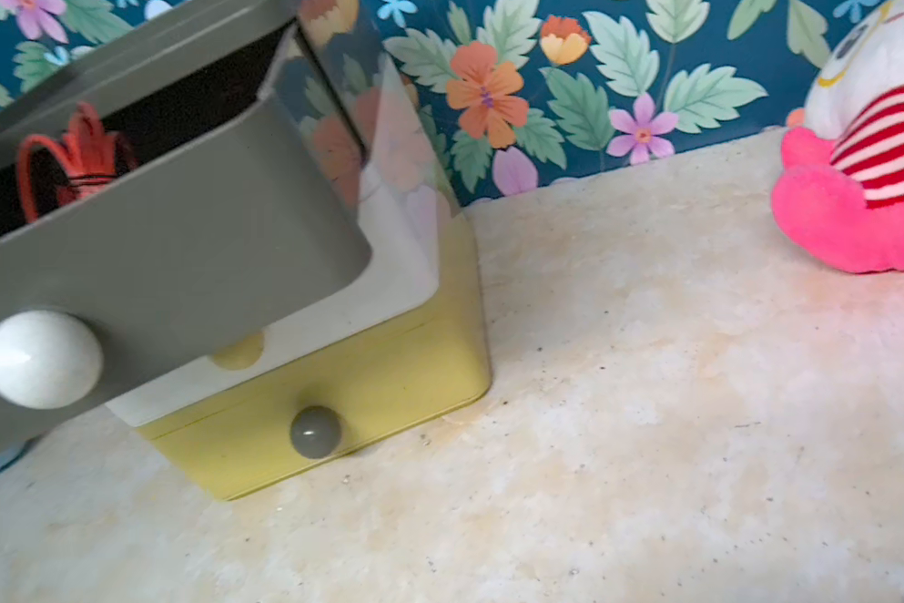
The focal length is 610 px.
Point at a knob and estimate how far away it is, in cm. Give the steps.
Pixel: (41, 357)
Edges: (40, 310), (40, 409)
Apparent size = 409 − 310 = 99 px
True size ≈ 2.9 cm
Distance = focal length × true size / apparent size = 610 × 2.9 / 99 = 17.9 cm
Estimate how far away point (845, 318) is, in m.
0.322
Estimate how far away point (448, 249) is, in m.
0.393
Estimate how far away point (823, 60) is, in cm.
45.7
